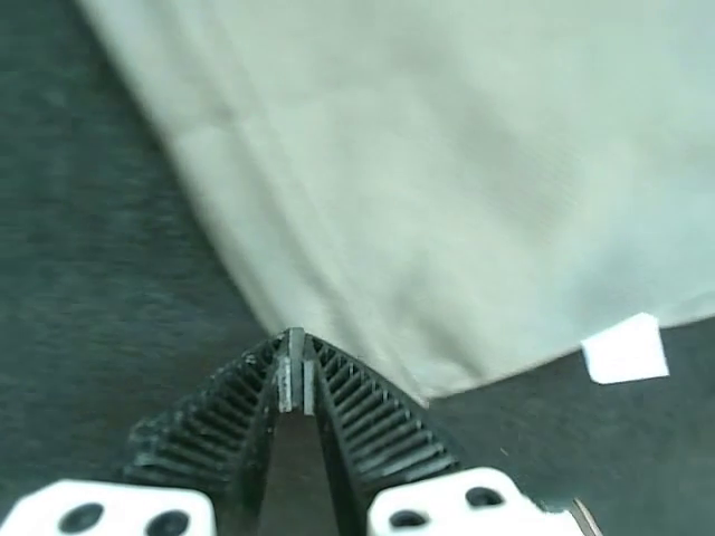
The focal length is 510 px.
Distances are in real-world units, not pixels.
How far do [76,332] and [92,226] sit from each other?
34mm

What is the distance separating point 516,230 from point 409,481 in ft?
0.318

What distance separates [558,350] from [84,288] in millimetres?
146

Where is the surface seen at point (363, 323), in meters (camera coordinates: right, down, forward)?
(0.006, 0.019, 0.155)

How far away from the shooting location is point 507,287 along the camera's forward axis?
160mm

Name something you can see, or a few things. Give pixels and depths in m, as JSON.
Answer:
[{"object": "small white label", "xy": [626, 348], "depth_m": 0.166}]

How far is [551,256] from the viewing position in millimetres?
160

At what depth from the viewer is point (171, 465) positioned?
81 millimetres

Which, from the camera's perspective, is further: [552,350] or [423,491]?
[552,350]

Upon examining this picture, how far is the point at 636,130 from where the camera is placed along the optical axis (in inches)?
5.96

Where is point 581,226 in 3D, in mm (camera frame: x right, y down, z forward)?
(73, -11, 157)

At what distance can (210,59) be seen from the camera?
0.122 m

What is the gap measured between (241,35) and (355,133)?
38 mm

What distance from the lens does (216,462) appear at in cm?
8.4

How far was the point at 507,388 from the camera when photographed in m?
0.170

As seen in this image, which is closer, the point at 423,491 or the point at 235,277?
the point at 423,491

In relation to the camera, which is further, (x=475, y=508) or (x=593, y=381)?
(x=593, y=381)

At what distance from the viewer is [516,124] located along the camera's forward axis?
0.145 meters
